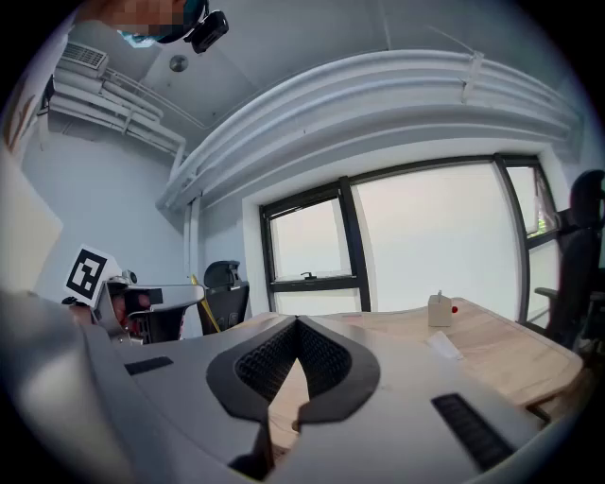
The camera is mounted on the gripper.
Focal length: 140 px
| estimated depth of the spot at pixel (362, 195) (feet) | 4 |
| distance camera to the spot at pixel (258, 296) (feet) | 4 |
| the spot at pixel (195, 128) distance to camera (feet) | 4 |
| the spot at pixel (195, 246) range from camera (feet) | 4 |
